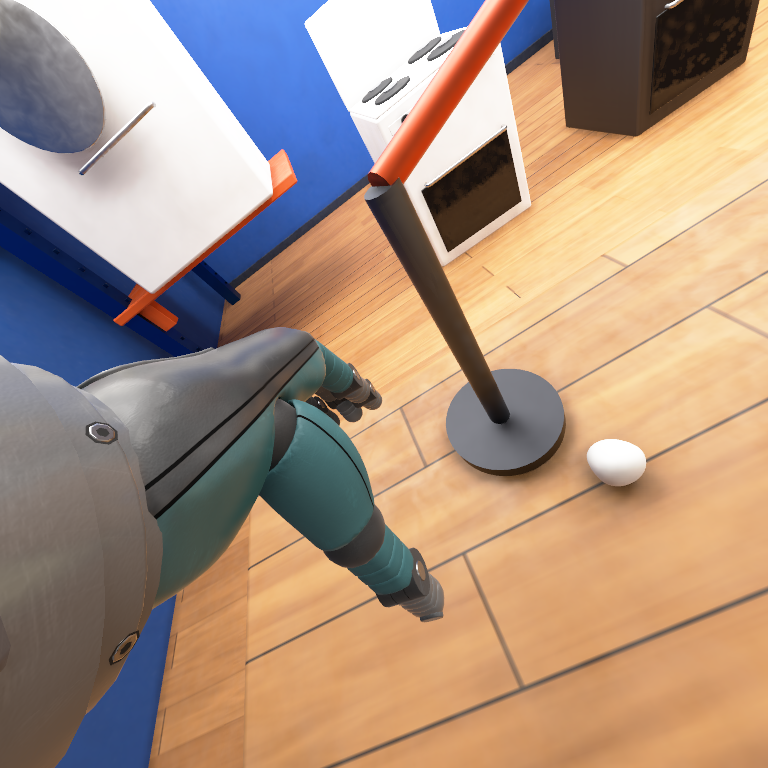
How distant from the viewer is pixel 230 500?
6.4 cm

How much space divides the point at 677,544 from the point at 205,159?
2.067 m

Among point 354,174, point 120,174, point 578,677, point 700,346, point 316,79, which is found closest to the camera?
point 578,677

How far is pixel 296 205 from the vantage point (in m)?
3.581

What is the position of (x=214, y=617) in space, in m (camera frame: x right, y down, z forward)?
(-0.768, 1.057, 1.456)

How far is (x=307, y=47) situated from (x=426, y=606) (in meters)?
4.107

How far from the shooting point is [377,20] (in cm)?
165.5

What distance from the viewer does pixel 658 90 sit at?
1653mm

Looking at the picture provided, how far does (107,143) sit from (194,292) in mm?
2290

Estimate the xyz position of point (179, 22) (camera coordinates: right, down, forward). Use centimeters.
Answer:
(-161.2, -285.0, 253.5)

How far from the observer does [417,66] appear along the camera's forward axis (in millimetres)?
1577

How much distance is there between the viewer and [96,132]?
1325mm

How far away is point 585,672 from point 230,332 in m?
3.532

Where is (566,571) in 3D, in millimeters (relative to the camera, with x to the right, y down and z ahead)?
(151, 156, 267)

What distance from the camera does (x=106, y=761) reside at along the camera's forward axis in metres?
1.152

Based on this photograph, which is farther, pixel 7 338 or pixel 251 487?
pixel 7 338

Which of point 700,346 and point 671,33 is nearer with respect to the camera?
point 700,346

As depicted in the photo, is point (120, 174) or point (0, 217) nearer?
point (120, 174)

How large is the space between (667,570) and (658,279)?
0.305m

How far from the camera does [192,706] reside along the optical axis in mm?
1277

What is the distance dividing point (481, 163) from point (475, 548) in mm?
1941

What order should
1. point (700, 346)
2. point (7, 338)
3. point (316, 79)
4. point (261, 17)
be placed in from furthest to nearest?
point (316, 79), point (261, 17), point (7, 338), point (700, 346)

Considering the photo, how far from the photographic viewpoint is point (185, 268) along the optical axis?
2.005m
